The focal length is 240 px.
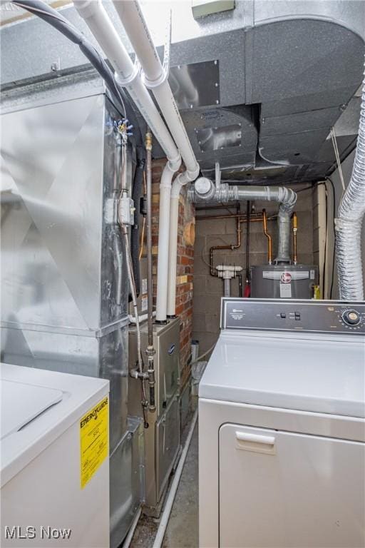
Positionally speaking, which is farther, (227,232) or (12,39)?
(227,232)

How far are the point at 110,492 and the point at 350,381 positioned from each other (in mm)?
1131

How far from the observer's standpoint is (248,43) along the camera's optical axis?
963 millimetres

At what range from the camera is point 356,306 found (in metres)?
1.25

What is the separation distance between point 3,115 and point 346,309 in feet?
6.55

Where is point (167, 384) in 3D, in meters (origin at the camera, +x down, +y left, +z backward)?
(0.69, 0.10, -1.52)

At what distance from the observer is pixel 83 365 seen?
1.08 m

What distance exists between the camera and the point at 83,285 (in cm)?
109

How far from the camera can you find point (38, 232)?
1156mm

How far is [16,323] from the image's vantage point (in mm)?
1195

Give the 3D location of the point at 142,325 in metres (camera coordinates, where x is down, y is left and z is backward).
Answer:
(0.31, 0.25, -1.49)

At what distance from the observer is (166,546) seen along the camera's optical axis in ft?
4.08

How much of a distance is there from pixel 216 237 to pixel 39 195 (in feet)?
6.31

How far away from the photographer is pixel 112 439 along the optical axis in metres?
1.13

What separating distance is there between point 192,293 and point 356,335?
67.3 inches

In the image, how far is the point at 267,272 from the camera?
78.9 inches

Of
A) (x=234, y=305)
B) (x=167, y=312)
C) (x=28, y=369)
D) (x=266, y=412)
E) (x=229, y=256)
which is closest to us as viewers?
(x=266, y=412)

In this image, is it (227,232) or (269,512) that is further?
(227,232)

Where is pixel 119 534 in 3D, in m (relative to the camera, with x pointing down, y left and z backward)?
(1.27, 0.31, -1.19)

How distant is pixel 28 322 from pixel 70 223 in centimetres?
52

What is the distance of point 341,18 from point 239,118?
0.62 meters

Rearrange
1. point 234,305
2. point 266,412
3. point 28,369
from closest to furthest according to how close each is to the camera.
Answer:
point 266,412 → point 28,369 → point 234,305

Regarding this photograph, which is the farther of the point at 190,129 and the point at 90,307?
the point at 190,129
